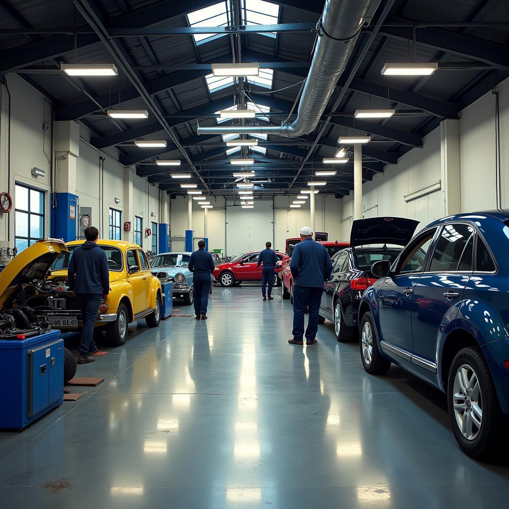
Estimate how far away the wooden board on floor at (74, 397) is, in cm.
454.7
